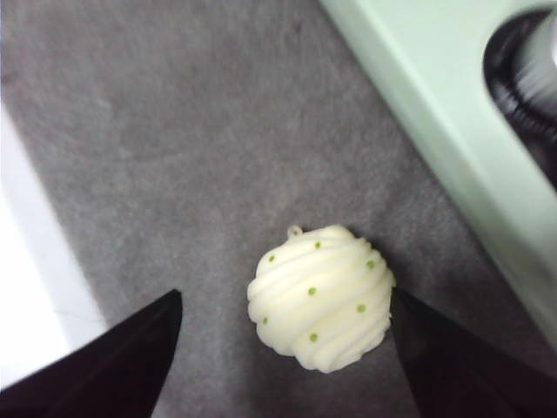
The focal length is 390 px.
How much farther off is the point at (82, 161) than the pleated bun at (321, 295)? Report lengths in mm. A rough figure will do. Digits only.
41
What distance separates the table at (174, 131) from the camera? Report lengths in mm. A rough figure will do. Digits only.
181
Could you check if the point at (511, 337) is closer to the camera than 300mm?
Yep.
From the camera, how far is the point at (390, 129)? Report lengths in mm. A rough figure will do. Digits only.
179
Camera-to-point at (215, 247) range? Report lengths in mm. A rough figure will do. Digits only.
172
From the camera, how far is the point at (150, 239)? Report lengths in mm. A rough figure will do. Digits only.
173
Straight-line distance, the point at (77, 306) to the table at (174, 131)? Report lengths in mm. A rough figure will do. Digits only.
87
